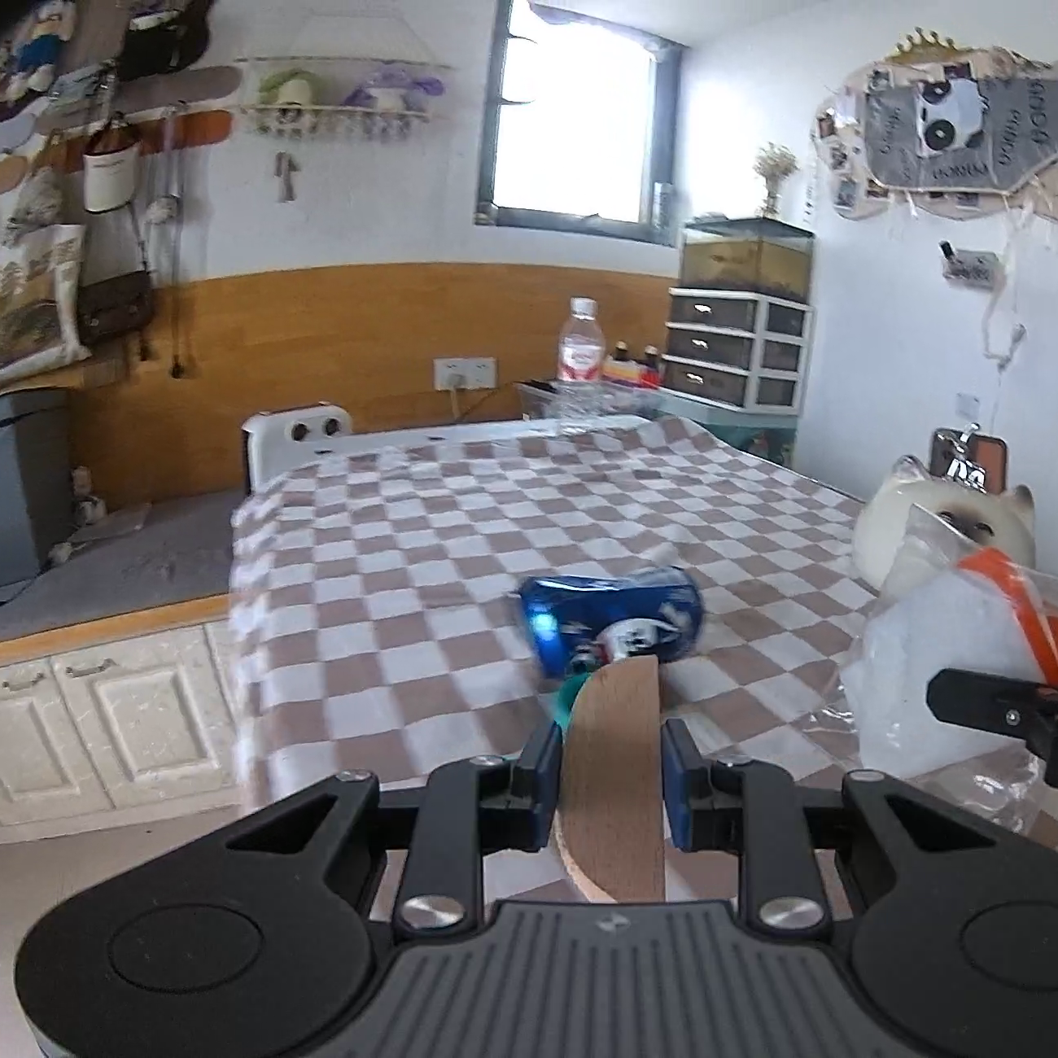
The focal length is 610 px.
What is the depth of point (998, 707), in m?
0.165
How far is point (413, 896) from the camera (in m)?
0.064
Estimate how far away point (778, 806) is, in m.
0.088
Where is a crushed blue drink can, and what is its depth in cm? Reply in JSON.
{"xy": [614, 623], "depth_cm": 32.4}
